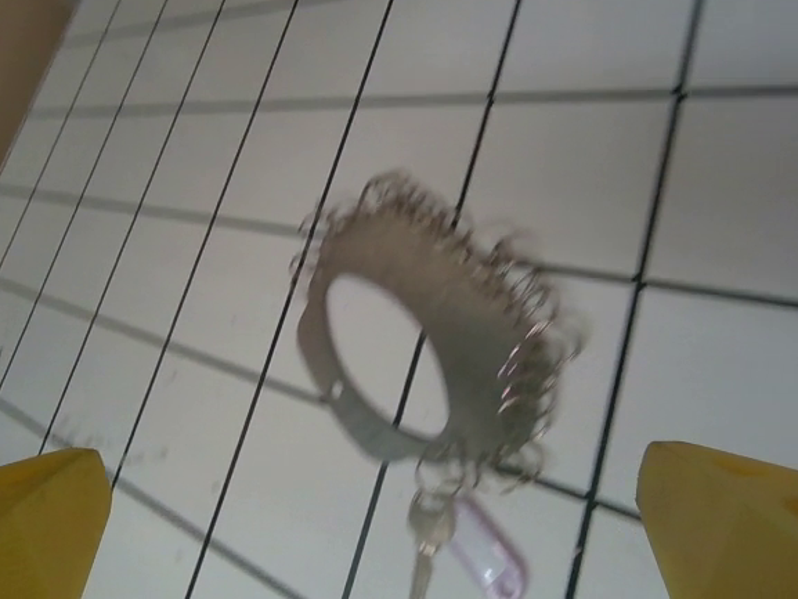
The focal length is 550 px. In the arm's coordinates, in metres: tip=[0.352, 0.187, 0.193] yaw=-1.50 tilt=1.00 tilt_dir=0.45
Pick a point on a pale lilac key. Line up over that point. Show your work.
Pale lilac key: at (484, 551)
Going straight down, the gripper lands at: (577, 502)
Offset right in the picture ≈ -0.043 m
Offset up in the picture ≈ -0.019 m
Picture right, in the arm's axes = (cos(yaw), sin(yaw)) = (cos(-1.50), sin(-1.50)) = (0.071, -0.997)
Picture up, in the arm's axes = (-sin(yaw), cos(yaw)) = (0.997, 0.071)
Move = offset right × picture right + offset up × picture up = -0.043 × (0.071, -0.997) + (-0.019) × (0.997, 0.071) = (-0.022, 0.042) m
Goal = tip + move = (0.352, 0.187) + (-0.022, 0.042) = (0.330, 0.229) m
Distance to move = √((-0.022)² + 0.042²) = 0.047 m
Already lined up (within 0.02 m)? 0.047 ≥ 0.02, so no
